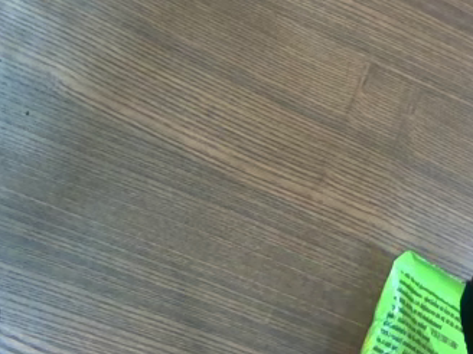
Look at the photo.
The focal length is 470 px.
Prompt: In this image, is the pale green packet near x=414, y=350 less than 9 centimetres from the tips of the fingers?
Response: no

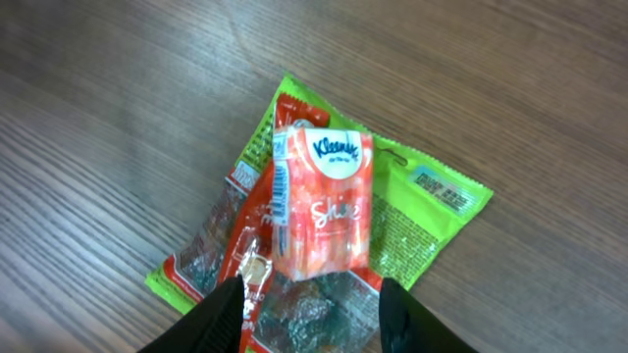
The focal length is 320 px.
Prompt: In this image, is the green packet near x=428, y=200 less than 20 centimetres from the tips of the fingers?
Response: yes

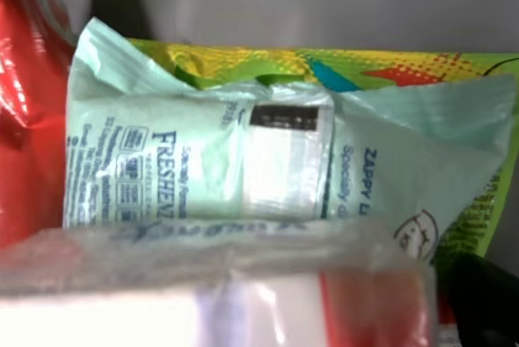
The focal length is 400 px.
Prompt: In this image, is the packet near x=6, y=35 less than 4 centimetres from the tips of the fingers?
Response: no

